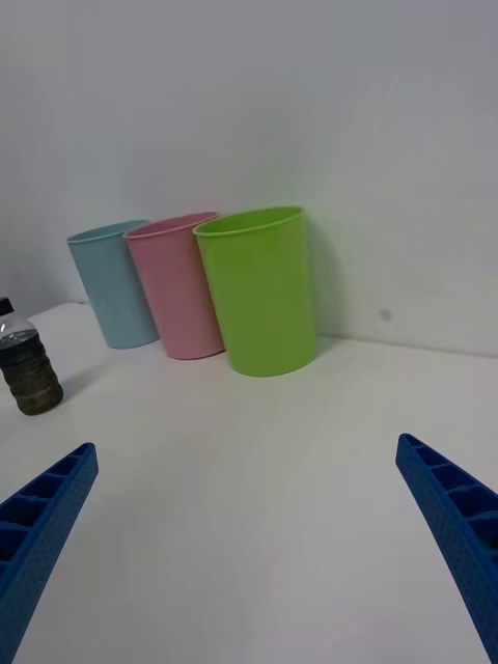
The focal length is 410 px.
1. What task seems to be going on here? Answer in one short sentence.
The gripper may be about to sort items, such as the bottle, into the bins.
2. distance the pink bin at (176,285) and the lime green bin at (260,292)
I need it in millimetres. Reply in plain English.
The estimated distance from the lime green bin at (260,292) to the pink bin at (176,285) is 155 mm.
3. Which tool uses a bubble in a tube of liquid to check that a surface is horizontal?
A spirit level
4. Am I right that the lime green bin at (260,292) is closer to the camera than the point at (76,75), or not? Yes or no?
yes
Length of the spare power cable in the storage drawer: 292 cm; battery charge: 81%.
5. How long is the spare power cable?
292 cm
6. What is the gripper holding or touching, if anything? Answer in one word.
Nothing
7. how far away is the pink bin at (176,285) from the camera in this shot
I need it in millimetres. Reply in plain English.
The pink bin at (176,285) has a depth from the camera of 623 mm.
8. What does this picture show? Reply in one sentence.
Three coloured bins, one light blue, one pink and one lime green, stand in a row by a white wall on a white surface, with a dark bottle at the left and blue gripper fingers in the foreground.
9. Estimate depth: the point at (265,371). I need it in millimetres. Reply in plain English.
Judging by eye, the point at (265,371) is 585 mm from the camera.
